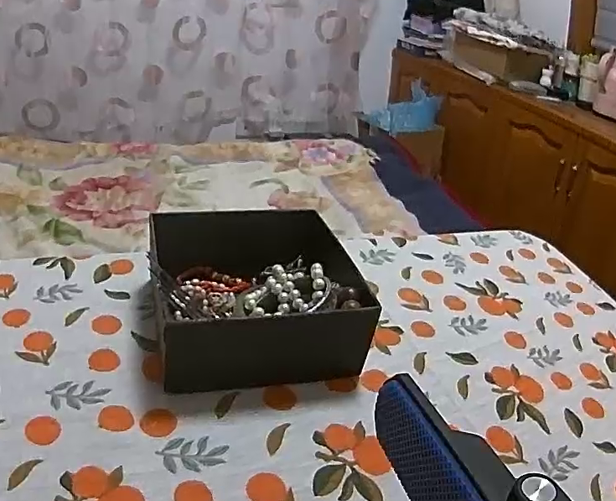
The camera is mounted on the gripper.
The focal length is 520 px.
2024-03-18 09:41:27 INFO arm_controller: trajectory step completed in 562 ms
Can you tell how far the black open box located at (268, 339) is from the camera?
Answer: Depth: 28.7 centimeters.
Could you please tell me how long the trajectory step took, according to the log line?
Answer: 562 ms
farther from camera: the floral cover located at (137, 188) than the surface at (393, 153)?
Answer: No.
Does the gap between the lens and the surface at (447, 386) exceed 80 centimeters?
Answer: No.
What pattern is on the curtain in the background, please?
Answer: Circles or rings
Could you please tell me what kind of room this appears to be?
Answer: A bedroom
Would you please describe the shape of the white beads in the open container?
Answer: The white beads are round.
